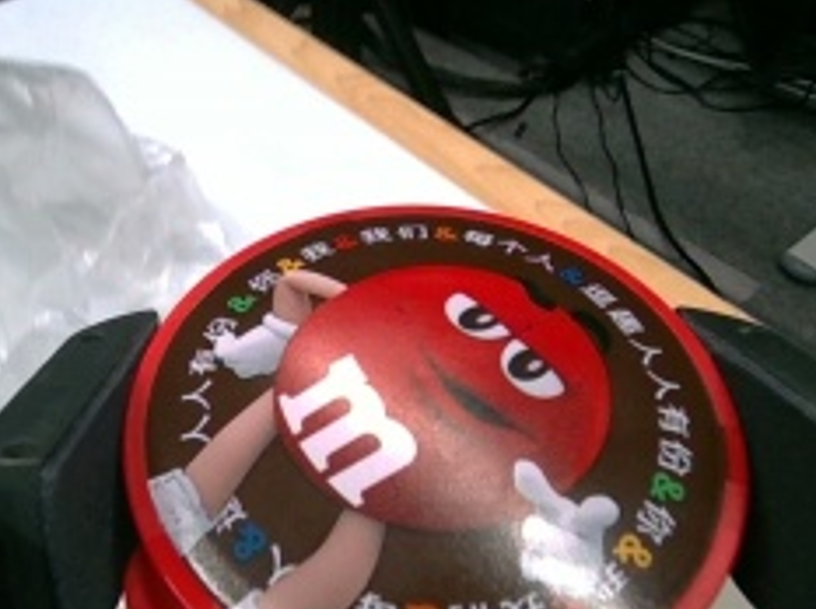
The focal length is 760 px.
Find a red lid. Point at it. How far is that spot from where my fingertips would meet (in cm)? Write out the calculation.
Where the fingertips would meet: at (405, 348), depth ≈ 11.2 cm
Red lid: at (429, 453), depth ≈ 7.5 cm
Forward = object depth - fingertip depth = 7.5 - 11.2 = -3.7 cm
Right of the fingertips ≈ -0.1 cm
Down from the fingertips ≈ 0.8 cm
Distance = √(forward² + right² + down²) = √((-3.7)² + (-0.1)² + 0.8²) = 3.8 cm
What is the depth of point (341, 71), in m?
0.491
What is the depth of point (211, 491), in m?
0.073
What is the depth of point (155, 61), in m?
0.474
